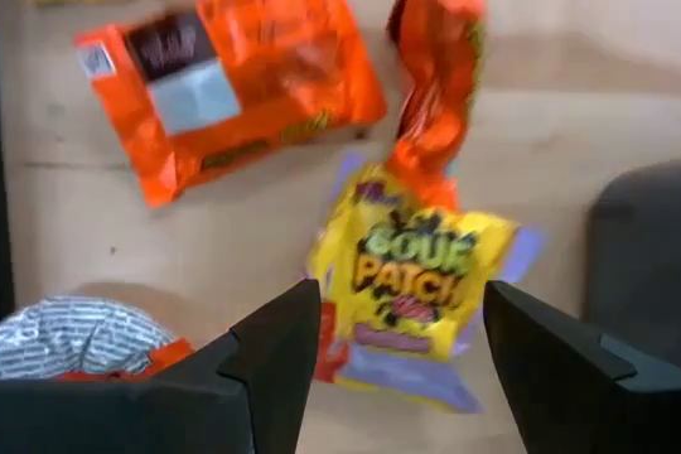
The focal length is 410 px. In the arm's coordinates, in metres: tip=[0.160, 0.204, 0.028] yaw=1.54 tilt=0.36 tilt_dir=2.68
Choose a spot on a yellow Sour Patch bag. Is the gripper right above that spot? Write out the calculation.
Yellow Sour Patch bag: at (405, 260)
Going straight down, the gripper lands at: (389, 287)
Error right in the picture ~ 0.005 m
Error up in the picture ~ 0.009 m
Picture right, in the arm's axes = (cos(yaw), sin(yaw)) = (cos(1.54), sin(1.54)) = (0.031, 1.000)
Picture up, in the arm's axes = (-sin(yaw), cos(yaw)) = (-1.000, 0.031)
Move = error right * picture right + error up * picture up = 0.005 * (0.031, 1.000) + 0.009 * (-1.000, 0.031) = (-0.009, 0.005) m
Goal = tip + move = (0.160, 0.204) + (-0.009, 0.005) = (0.151, 0.209) m
Length of the move = sqrt((-0.009)**2 + 0.005**2) = 0.010 m
Lined up (within 0.02 m)? 0.010 < 0.02, so yes
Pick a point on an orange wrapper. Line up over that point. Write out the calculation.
Orange wrapper: at (225, 80)
Going straight down, the gripper lands at: (389, 287)
Error right in the picture ~ -0.050 m
Error up in the picture ~ 0.063 m
Picture right, in the arm's axes = (cos(yaw), sin(yaw)) = (cos(1.54), sin(1.54)) = (0.031, 1.000)
Picture up, in the arm's axes = (-sin(yaw), cos(yaw)) = (-1.000, 0.031)
Move = error right * picture right + error up * picture up = -0.050 * (0.031, 1.000) + 0.063 * (-1.000, 0.031) = (-0.065, -0.048) m
Goal = tip + move = (0.160, 0.204) + (-0.065, -0.048) = (0.095, 0.156) m
Length of the move = sqrt((-0.065)**2 + (-0.048)**2) = 0.081 m
Lined up already (within 0.02 m)? 0.081 >= 0.02, so no
